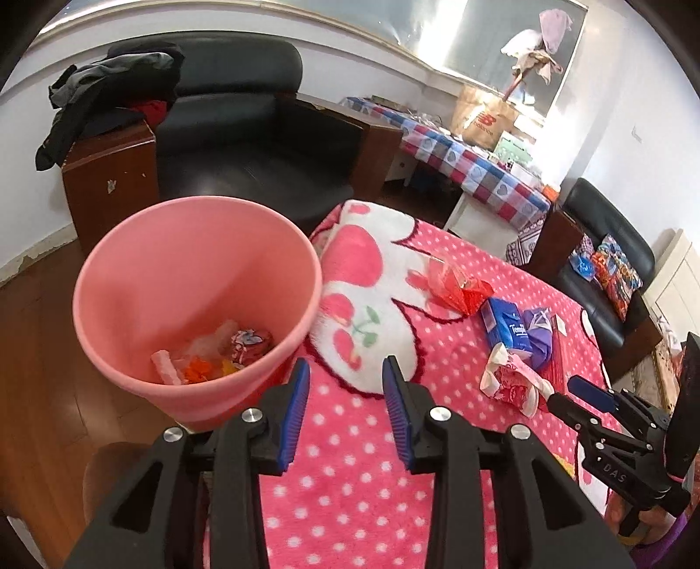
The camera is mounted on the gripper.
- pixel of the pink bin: (197, 280)
